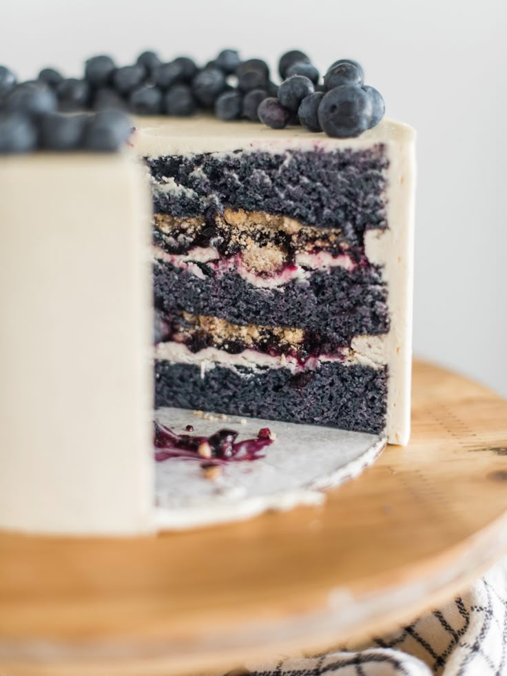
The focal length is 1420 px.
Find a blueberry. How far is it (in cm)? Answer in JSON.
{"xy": [345, 111], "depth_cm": 43.6}
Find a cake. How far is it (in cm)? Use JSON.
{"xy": [284, 273], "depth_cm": 46.4}
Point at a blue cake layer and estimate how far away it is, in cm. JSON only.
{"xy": [280, 185], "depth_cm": 45.2}
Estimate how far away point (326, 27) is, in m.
0.63
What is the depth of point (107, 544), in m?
0.38
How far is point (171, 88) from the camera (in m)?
0.53
